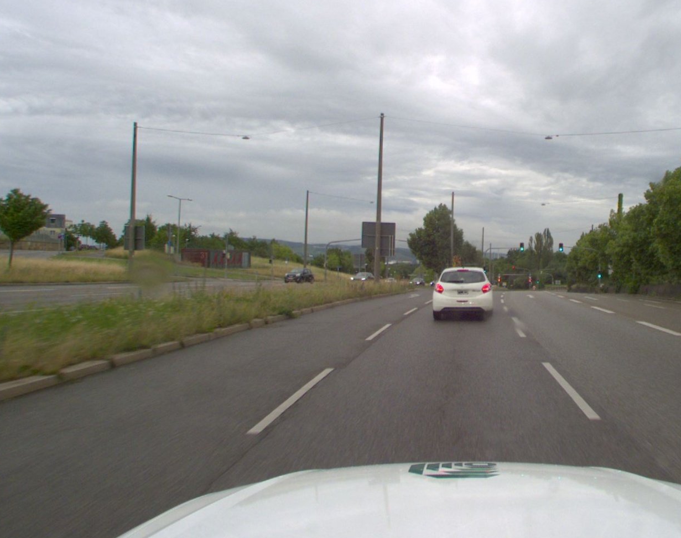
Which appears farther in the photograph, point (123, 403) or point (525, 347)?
point (525, 347)

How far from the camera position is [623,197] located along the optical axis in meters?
57.9

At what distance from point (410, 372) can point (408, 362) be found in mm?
764

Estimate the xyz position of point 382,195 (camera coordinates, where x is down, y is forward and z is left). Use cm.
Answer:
(-498, 3699, -317)

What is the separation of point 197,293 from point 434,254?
1980 inches

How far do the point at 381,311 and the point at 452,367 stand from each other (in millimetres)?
9783

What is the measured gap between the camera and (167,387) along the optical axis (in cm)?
716

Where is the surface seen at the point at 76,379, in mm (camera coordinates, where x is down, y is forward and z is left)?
(1433, 7970, 3358)

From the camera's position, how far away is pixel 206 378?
764cm

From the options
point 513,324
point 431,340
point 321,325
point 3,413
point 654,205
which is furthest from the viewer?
point 654,205

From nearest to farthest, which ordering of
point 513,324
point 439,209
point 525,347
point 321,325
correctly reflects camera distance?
point 525,347, point 513,324, point 321,325, point 439,209

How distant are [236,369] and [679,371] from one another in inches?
244

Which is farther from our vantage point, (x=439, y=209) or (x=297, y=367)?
(x=439, y=209)

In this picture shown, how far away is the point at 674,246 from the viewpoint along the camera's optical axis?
28881 mm

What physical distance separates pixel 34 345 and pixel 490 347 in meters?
6.85

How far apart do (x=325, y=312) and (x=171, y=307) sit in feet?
22.3

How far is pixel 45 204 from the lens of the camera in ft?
150

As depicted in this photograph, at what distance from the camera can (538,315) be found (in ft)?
49.1

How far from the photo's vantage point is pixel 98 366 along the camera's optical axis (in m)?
8.52

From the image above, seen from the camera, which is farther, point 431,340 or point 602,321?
point 602,321

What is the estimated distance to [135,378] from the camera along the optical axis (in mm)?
7778

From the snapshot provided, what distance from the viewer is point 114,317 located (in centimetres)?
1060

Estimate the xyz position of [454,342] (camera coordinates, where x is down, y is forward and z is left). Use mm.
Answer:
(1362, 9876, -2193)
